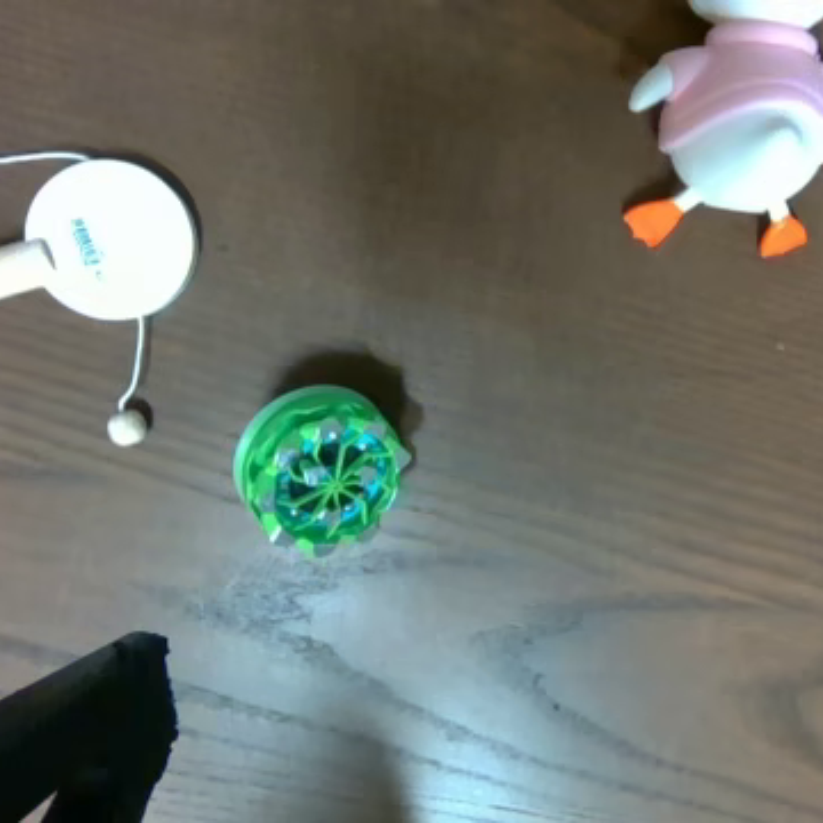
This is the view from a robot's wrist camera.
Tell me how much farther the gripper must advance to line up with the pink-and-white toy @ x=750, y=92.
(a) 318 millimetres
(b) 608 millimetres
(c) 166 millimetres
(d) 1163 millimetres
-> c
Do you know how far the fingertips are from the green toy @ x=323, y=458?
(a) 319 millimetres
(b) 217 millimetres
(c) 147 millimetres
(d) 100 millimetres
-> c
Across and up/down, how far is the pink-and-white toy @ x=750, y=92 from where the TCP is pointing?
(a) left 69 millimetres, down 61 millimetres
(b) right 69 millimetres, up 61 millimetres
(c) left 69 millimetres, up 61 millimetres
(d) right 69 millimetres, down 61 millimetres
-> b
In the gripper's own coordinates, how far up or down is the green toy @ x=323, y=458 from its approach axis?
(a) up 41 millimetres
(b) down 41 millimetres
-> b
